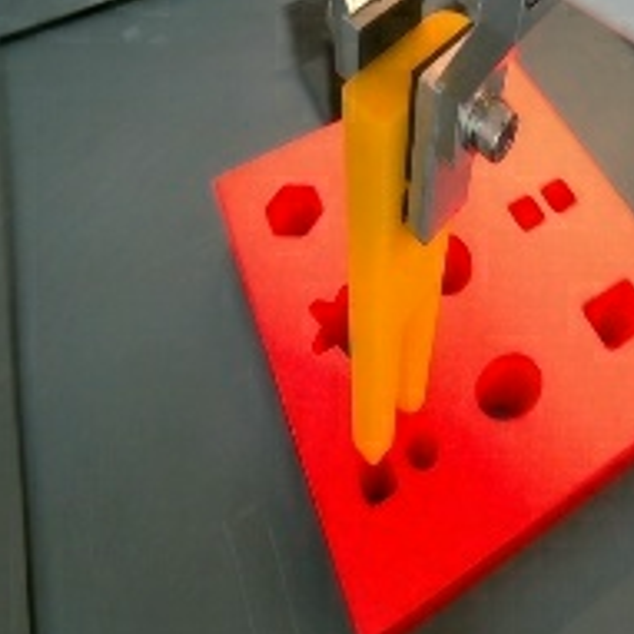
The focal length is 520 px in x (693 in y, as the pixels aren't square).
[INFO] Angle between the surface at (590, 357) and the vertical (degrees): 90°
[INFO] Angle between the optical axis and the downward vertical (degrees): 32°
